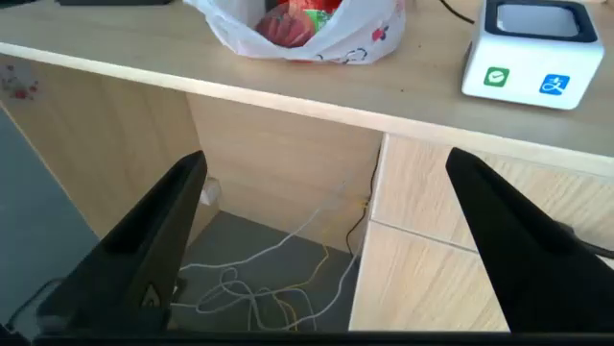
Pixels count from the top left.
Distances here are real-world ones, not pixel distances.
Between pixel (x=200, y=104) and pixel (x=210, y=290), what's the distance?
about 68 cm
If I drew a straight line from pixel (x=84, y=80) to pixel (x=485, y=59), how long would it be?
about 87 cm
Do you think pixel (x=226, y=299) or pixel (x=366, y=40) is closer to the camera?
pixel (x=366, y=40)
